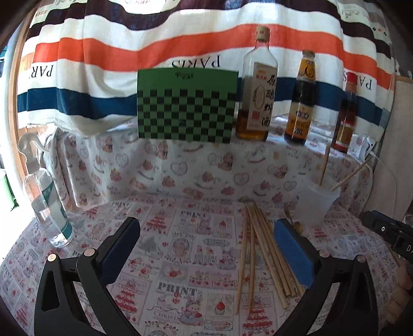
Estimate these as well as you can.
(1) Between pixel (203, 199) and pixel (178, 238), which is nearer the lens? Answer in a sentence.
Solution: Pixel (178, 238) is nearer.
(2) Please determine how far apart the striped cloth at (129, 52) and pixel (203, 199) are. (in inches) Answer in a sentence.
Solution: I get 15.7 inches.
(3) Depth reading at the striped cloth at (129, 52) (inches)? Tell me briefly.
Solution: 10.1 inches.
